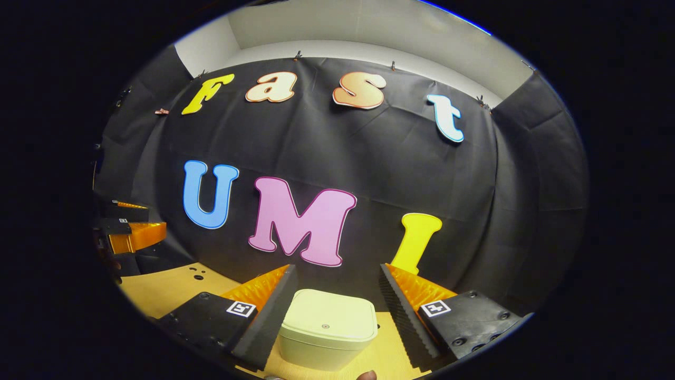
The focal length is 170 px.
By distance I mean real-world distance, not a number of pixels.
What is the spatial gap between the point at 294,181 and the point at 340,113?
1.046ft

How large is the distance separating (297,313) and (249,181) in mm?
489

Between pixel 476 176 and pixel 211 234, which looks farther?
pixel 211 234

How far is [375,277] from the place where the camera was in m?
0.55

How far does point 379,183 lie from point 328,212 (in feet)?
0.64

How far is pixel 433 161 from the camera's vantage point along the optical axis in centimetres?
51.6

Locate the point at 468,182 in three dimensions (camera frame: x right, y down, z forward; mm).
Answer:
(504, -57, 503)

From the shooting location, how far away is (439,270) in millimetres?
526

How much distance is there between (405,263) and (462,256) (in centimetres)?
26.7

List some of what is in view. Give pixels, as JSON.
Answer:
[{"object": "pale wooden counter", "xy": [158, 290]}, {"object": "cream square plastic bin", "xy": [327, 329]}]

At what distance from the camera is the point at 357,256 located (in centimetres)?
54.2

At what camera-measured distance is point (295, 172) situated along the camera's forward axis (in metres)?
0.54

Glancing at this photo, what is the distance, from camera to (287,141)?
53.7 centimetres

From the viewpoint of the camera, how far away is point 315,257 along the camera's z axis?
0.54 m

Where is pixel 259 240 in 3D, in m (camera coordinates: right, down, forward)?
(-0.282, 0.186, 0.548)

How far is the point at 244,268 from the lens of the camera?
1.946 feet
